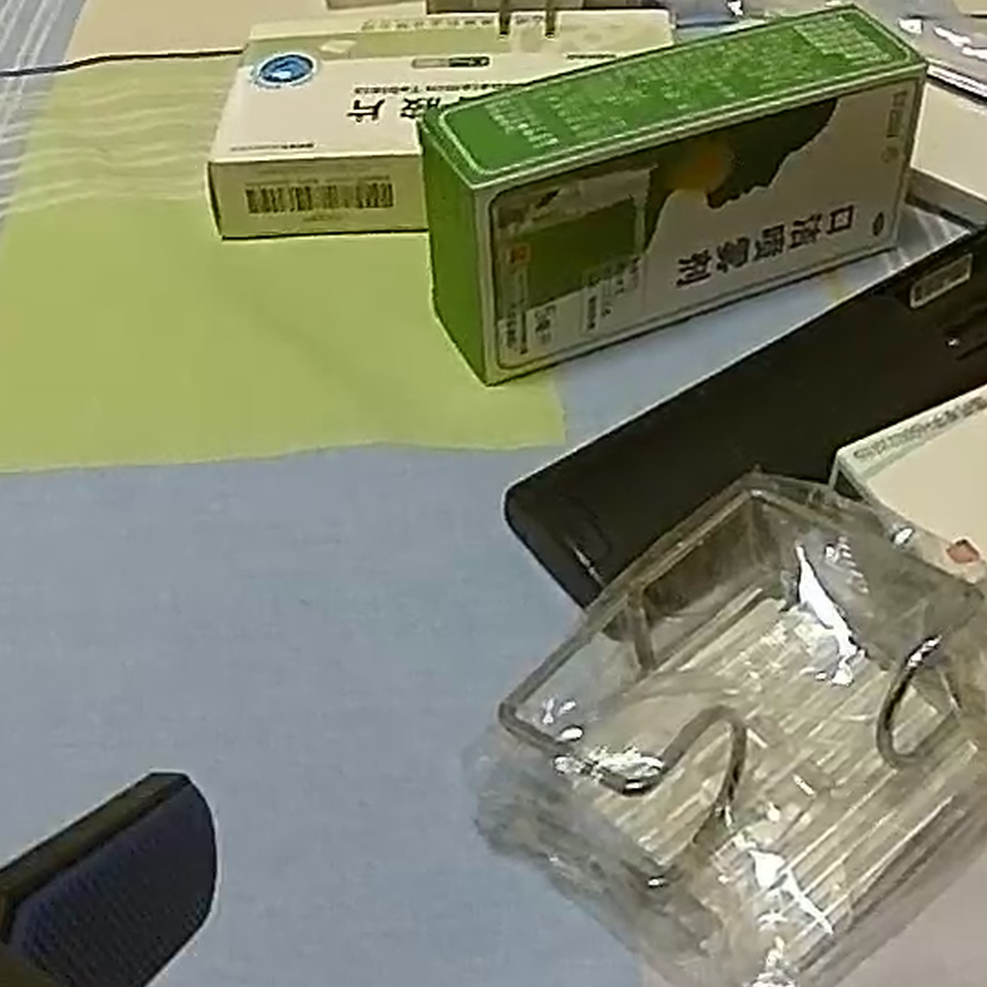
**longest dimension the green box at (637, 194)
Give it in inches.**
4.5

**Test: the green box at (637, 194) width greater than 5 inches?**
no

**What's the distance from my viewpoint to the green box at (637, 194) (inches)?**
11.0

